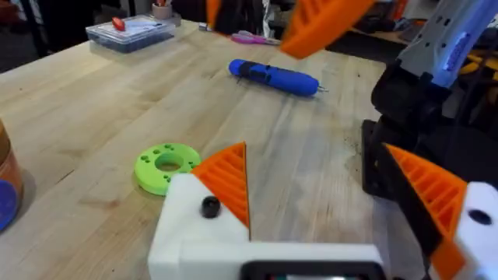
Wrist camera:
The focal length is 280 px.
[request] I'm curious how wide the blue screwdriver is. In meters, please. No need to be exact.
[reply] That'd be about 0.04 m.
[request] Depth of the blue screwdriver from the viewer (meters)? No need to be exact.
[reply] The blue screwdriver sits about 0.61 m away.
[request] longest dimension the blue screwdriver
In meters, please. No need to be exact.
[reply] Approximately 0.21 m.
